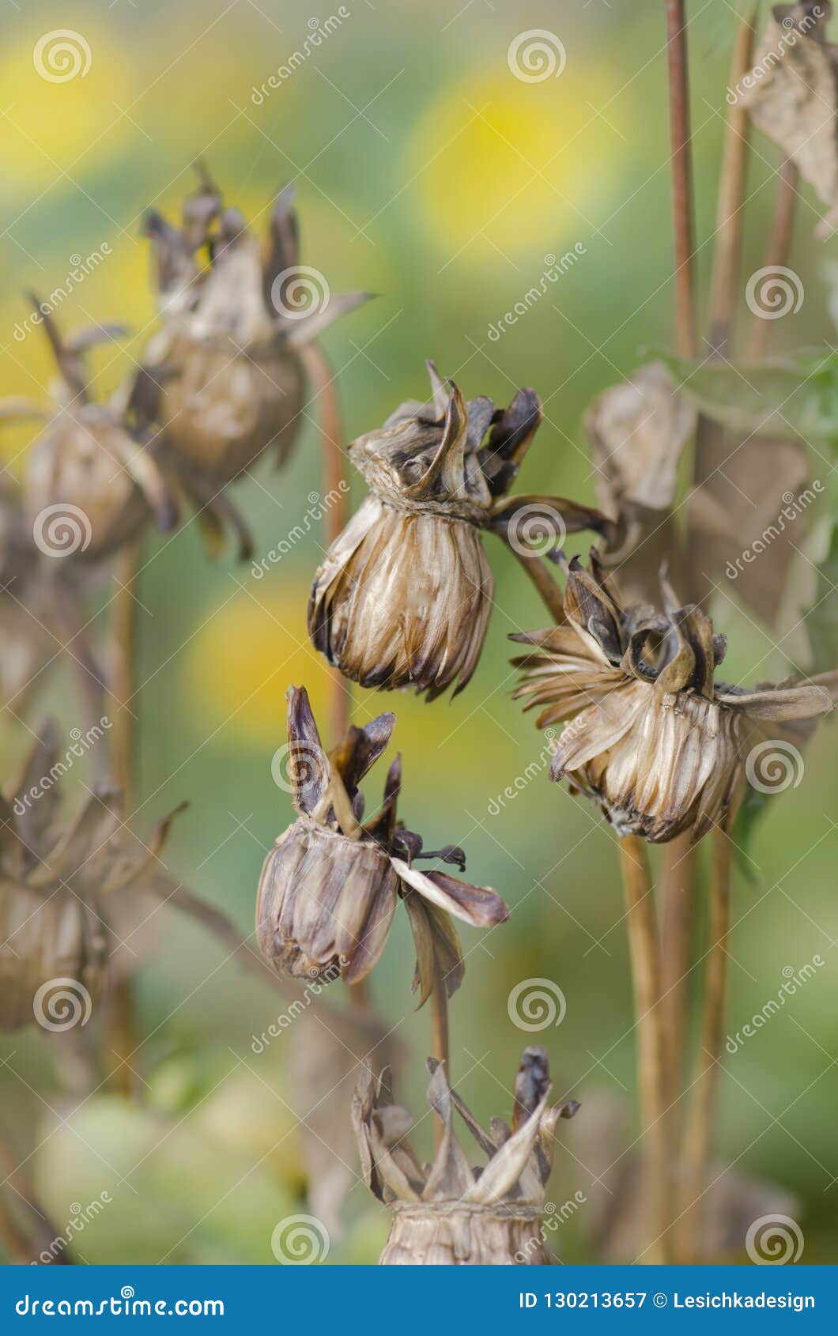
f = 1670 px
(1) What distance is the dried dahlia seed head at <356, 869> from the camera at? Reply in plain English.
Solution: From the viewpoint of this photo, the dried dahlia seed head at <356, 869> is 19.5 centimetres away.
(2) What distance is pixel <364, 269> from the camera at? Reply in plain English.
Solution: From the viewpoint of this photo, pixel <364, 269> is 27.8 centimetres away.
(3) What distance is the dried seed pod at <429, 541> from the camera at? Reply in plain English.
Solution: From the viewpoint of this photo, the dried seed pod at <429, 541> is 19.9 centimetres away.
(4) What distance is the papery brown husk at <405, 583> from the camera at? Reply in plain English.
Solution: From the viewpoint of this photo, the papery brown husk at <405, 583> is 19.8 centimetres away.
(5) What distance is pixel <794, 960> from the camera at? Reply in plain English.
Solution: From the viewpoint of this photo, pixel <794, 960> is 26.5 centimetres away.
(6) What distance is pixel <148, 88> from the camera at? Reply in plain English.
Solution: From the viewpoint of this photo, pixel <148, 88> is 28.0 centimetres away.
